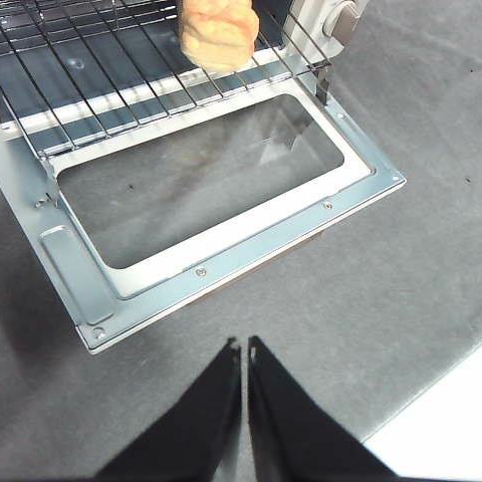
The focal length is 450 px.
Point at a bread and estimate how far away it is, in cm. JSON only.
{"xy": [219, 29], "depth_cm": 31.7}
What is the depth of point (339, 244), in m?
0.401
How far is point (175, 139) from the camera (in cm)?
41.2
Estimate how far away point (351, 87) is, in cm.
50.7
